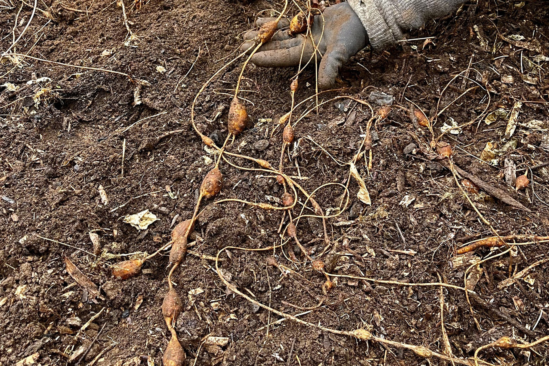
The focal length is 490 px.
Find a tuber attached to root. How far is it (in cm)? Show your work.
Location: (481, 244)
Edges: (457, 250), (504, 241)
Apparent size = √((504 − 457)² + (250 − 241)²) = 48 px
Real size ≈ 5.6 cm
Depth = focal length × real size ÷ apparent size = 490 × 5.6 ÷ 48 = 57.2 cm
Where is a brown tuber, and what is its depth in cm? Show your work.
Location: (179, 242)
Edges: (174, 262), (185, 220)
Apparent size = √((185 − 174)² + (262 − 220)²) = 43 px
Real size ≈ 5.4 cm
Depth = focal length × real size ÷ apparent size = 490 × 5.4 ÷ 43 = 61.5 cm
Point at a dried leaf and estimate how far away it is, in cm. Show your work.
Location: (80, 278)
Edges: (63, 256), (97, 295)
Apparent size = √((97 − 63)² + (295 − 256)²) = 52 px
Real size ≈ 6.1 cm
Depth = focal length × real size ÷ apparent size = 490 × 6.1 ÷ 52 = 57.5 cm
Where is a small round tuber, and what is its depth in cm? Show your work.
Location: (171, 308)
Edges: (169, 328), (173, 289)
Apparent size = √((173 − 169)² + (328 − 289)²) = 39 px
Real size ≈ 4.5 cm
Depth = focal length × real size ÷ apparent size = 490 × 4.5 ÷ 39 = 56.5 cm
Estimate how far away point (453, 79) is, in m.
0.728
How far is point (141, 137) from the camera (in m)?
0.699
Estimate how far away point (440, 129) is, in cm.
69.5
